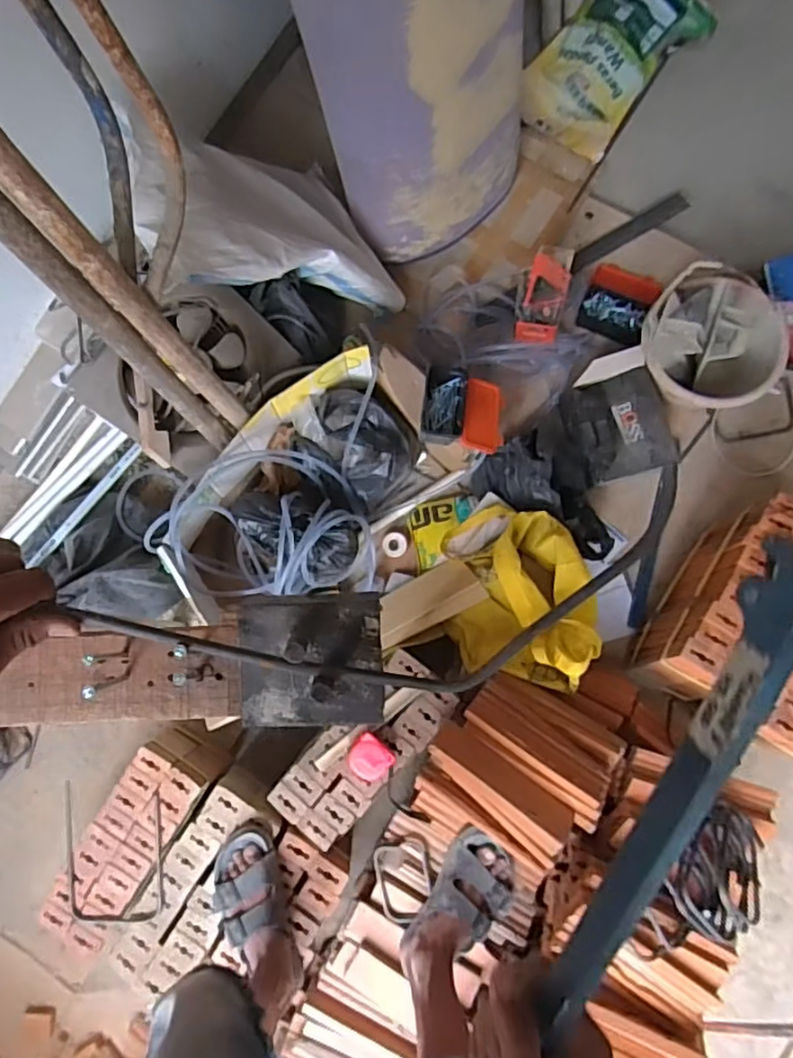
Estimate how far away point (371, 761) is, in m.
1.052
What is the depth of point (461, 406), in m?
1.208
